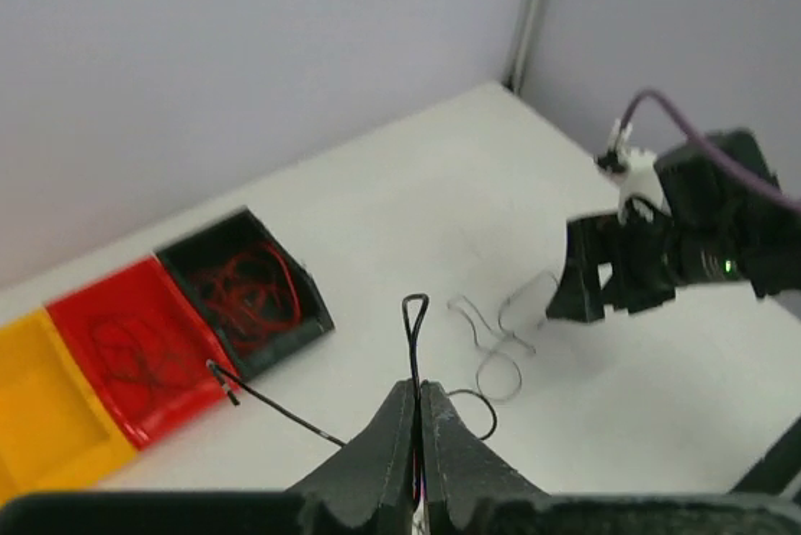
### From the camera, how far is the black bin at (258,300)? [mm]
about 640 millimetres

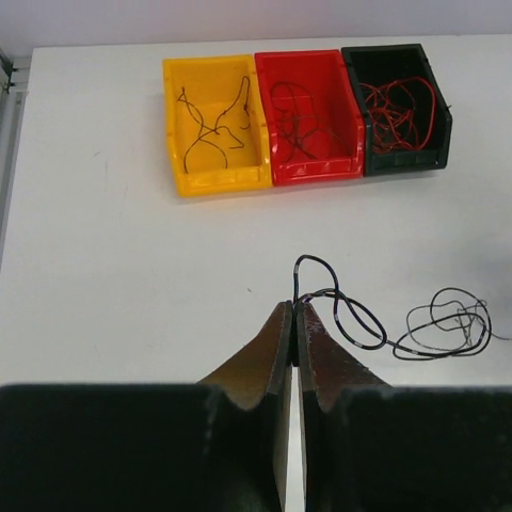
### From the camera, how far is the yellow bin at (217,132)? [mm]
about 585 millimetres

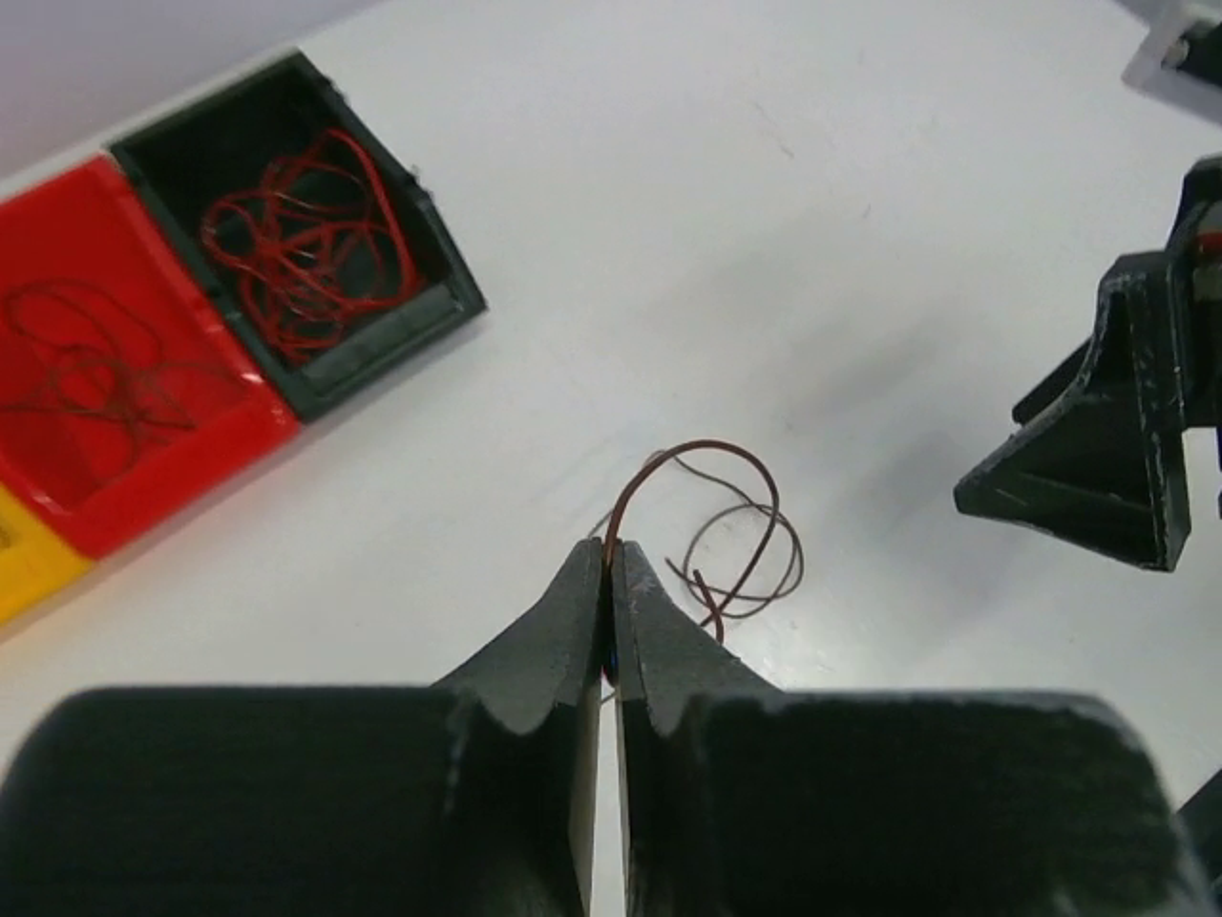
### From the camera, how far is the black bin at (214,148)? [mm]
about 426 millimetres

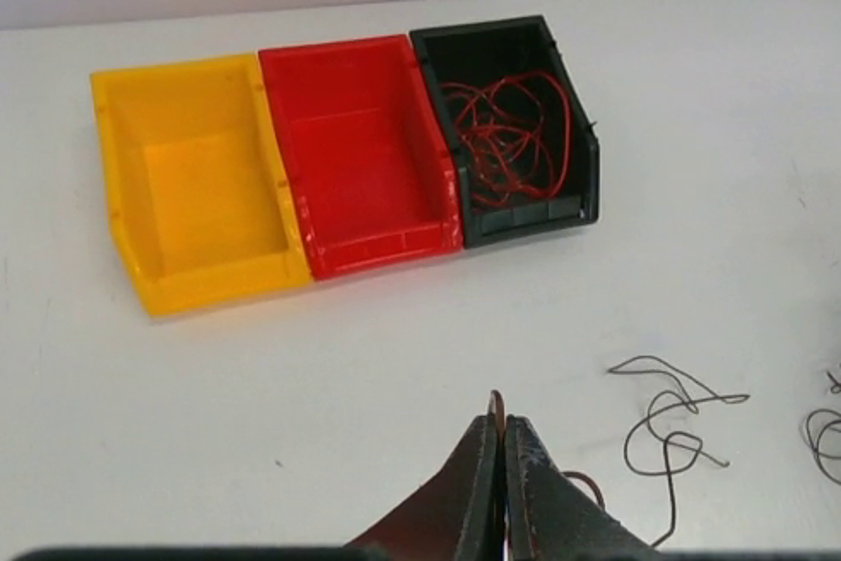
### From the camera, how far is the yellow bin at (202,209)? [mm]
about 542 millimetres

